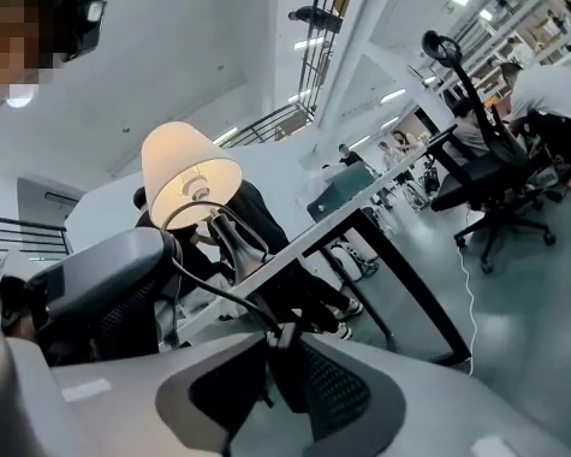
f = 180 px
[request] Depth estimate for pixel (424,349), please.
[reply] 0.597 m
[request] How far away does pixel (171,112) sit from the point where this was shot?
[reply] 4.447 m
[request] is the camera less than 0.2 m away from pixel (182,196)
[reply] no
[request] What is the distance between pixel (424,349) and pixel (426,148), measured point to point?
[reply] 0.833 m
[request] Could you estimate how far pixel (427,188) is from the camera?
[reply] 1.970 m
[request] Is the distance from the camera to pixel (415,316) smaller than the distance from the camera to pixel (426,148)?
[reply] no
